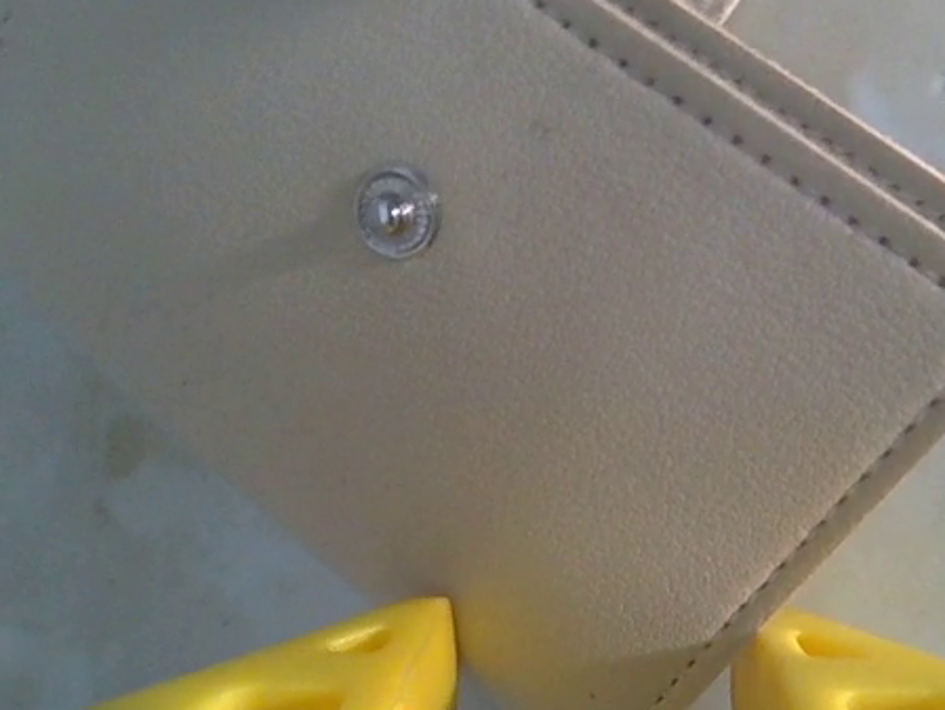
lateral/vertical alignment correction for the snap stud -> Left: 2.0 cm, then up: 4.7 cm.
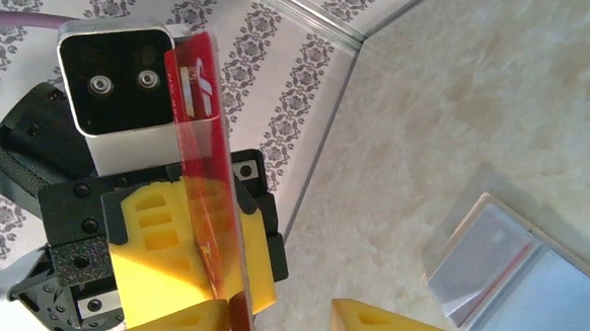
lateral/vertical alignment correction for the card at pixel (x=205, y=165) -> Left: 1.7 cm, then up: 3.4 cm.
